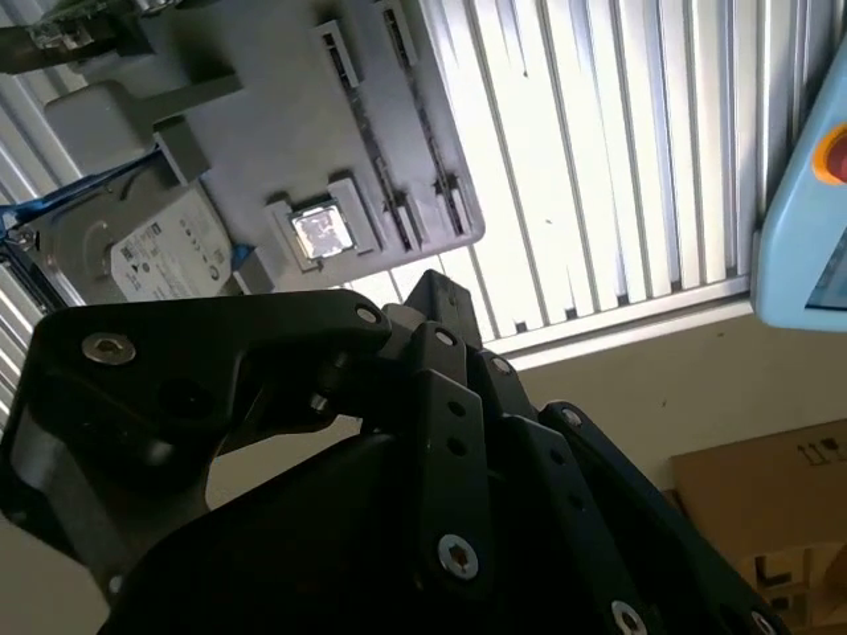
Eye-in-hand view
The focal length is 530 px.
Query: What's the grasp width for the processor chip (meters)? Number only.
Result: 0.03
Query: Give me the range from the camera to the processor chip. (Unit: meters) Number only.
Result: 0.35
